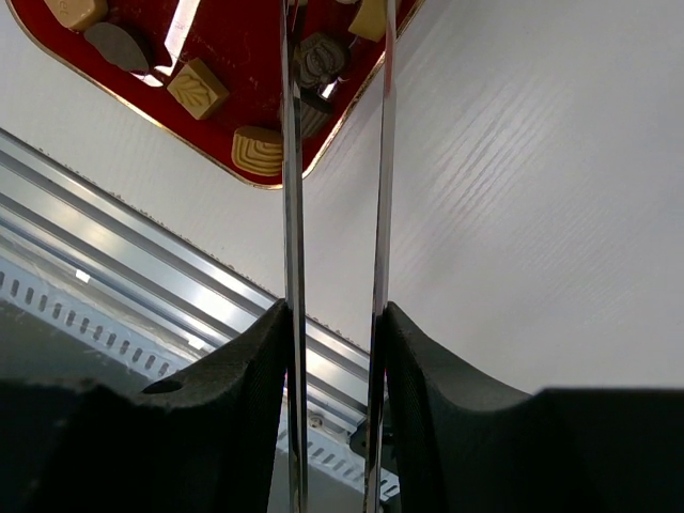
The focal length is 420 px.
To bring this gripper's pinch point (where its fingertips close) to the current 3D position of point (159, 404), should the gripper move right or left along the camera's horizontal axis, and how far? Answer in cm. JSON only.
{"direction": "left", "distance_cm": 1.6}

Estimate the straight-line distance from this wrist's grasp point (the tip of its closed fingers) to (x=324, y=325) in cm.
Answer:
13.9

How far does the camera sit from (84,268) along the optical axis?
28.6 cm

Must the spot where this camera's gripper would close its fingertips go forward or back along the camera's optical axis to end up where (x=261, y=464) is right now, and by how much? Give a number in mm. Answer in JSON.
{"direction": "back", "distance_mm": 64}

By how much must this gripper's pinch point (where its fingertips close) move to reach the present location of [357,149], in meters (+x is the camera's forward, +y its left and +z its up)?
(0.076, -0.010, 0.076)

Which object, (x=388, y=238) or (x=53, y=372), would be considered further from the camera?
(x=53, y=372)

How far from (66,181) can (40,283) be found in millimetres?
90

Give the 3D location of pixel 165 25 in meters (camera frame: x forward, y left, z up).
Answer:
(0.205, 0.088, 0.114)

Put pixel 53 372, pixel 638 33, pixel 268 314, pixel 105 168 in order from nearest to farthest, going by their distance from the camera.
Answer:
pixel 268 314 → pixel 638 33 → pixel 105 168 → pixel 53 372

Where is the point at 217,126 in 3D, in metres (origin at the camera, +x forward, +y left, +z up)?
(0.222, 0.067, 0.069)

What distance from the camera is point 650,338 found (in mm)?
259

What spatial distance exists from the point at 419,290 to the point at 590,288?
10.1 centimetres

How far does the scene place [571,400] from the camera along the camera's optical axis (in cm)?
3.4

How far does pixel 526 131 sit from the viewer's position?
211 mm

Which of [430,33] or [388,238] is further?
[388,238]

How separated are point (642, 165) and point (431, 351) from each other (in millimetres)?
189

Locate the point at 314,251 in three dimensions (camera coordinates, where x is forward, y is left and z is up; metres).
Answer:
(0.259, 0.018, 0.003)

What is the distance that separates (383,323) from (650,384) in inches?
9.85

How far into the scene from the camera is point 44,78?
228 millimetres

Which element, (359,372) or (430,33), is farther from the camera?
(359,372)

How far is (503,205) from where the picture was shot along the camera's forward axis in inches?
9.08

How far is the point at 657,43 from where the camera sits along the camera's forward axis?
18.6 centimetres

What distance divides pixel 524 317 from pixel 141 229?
0.250 m

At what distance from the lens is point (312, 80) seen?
0.638 feet

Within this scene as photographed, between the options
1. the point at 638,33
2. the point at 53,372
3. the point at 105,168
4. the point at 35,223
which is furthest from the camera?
the point at 53,372

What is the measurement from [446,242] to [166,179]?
17.0 cm

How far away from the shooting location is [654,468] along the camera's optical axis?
1.20 inches
